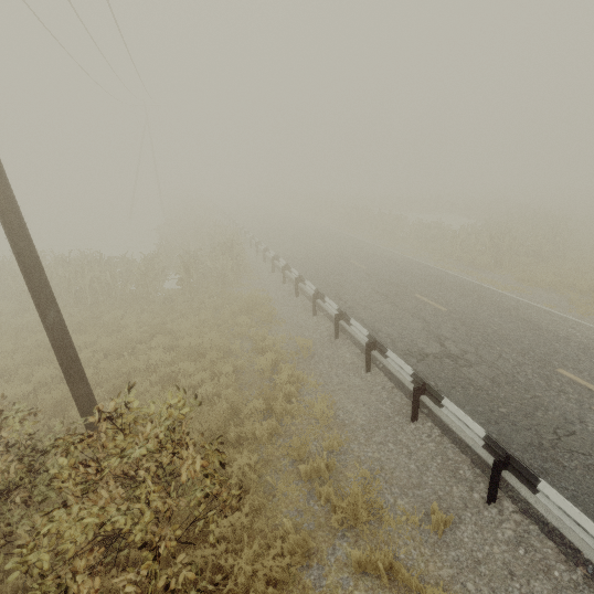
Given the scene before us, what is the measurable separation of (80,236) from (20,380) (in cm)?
2983

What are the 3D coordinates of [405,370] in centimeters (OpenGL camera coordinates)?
(245, -161, -788)

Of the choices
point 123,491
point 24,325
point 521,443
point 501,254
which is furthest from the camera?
point 501,254

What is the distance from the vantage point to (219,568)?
5.28m

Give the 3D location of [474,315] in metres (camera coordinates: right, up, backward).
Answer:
(6.03, -0.58, -11.73)

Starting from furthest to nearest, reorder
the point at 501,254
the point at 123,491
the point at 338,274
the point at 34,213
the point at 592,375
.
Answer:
the point at 34,213, the point at 501,254, the point at 338,274, the point at 592,375, the point at 123,491

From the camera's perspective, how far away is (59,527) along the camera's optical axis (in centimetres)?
418

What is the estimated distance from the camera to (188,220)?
3161 centimetres

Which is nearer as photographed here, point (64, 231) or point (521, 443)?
point (521, 443)

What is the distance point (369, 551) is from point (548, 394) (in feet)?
18.3

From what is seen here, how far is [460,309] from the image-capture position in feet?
40.0

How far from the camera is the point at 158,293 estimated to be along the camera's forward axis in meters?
16.9

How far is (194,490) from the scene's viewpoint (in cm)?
457

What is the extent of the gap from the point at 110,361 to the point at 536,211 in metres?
30.9

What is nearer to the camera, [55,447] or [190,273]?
[55,447]

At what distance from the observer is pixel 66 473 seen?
14.6 ft

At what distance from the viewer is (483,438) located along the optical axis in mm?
5885

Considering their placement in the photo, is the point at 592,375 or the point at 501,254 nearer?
the point at 592,375

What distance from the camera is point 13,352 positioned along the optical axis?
11088mm

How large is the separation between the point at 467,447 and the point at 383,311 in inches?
245
